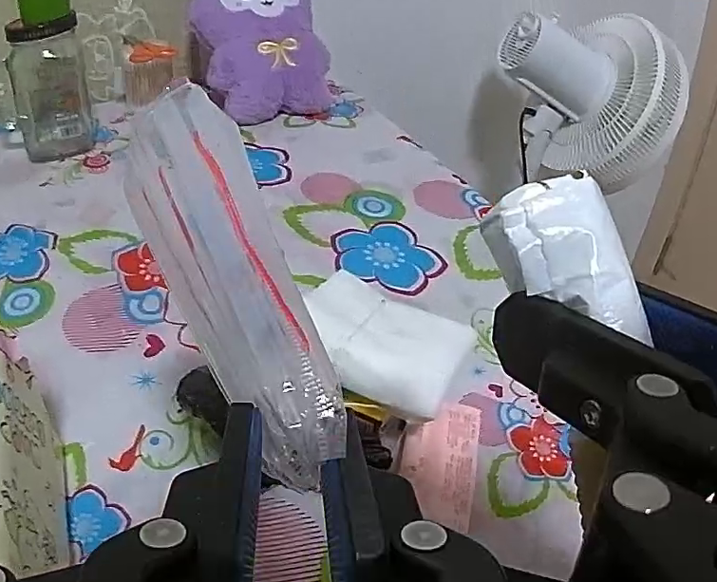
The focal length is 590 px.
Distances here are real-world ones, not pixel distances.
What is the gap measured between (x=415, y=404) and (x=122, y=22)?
576 millimetres

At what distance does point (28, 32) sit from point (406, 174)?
0.378m

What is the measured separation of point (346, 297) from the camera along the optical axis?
0.313 metres

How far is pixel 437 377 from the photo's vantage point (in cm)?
28.6

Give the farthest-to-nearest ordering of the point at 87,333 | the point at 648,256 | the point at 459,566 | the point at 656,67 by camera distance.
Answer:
the point at 648,256
the point at 656,67
the point at 87,333
the point at 459,566

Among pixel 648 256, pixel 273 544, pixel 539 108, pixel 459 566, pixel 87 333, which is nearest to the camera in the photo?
pixel 459 566

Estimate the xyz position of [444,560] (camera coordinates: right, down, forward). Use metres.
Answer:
(0.013, 0.037, 0.074)

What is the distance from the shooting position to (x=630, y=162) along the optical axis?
72.7 cm

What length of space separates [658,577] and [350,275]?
0.949 ft

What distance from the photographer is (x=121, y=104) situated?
0.631m

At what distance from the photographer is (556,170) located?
820 millimetres

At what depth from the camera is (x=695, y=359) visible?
0.353 feet

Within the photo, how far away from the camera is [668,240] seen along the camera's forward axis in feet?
4.279

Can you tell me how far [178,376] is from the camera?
1.079 ft

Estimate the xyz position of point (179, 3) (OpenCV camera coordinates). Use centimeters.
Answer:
(-20.7, -34.5, 61.5)

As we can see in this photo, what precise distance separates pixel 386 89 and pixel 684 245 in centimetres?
88.5

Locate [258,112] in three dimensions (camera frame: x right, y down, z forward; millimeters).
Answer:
(-102, -188, 589)

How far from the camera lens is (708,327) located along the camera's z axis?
10.4 centimetres

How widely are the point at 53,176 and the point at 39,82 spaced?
9.4cm

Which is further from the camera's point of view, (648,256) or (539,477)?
(648,256)

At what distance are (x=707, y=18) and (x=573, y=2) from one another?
16.19 inches

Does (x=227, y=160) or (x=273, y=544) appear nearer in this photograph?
(x=227, y=160)

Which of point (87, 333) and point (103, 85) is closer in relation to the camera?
point (87, 333)
